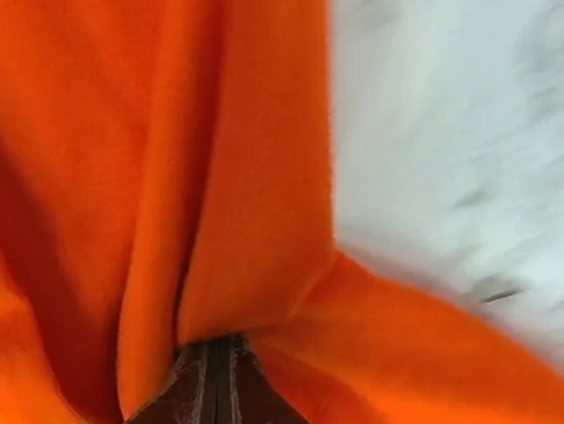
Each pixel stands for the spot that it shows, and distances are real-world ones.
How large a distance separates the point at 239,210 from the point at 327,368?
1.78 inches

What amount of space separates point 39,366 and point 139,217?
42 millimetres

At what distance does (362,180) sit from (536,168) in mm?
35

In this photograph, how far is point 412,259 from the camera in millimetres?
147

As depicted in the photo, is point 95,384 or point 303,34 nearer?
point 303,34

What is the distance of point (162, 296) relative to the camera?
133 millimetres

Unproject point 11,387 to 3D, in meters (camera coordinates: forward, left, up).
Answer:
(0.140, 0.058, -0.037)

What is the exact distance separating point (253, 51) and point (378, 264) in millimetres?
55

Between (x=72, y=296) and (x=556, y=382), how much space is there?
0.11 metres

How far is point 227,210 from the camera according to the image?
0.13m

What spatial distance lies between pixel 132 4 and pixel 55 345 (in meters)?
0.07

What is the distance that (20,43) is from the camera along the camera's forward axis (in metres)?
0.11

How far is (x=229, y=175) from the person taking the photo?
0.12m

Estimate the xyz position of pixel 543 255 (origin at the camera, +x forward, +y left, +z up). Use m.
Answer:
(0.152, -0.056, -0.010)

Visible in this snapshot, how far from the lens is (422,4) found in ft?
0.39

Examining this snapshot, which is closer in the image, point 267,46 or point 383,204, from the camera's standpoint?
point 267,46

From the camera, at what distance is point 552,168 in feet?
0.46

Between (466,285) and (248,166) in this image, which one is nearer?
(248,166)

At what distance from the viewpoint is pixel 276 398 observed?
0.10 m

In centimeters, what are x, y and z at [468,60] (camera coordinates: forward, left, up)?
(12.6, -3.3, 2.7)

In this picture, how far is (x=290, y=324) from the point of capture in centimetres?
14.4
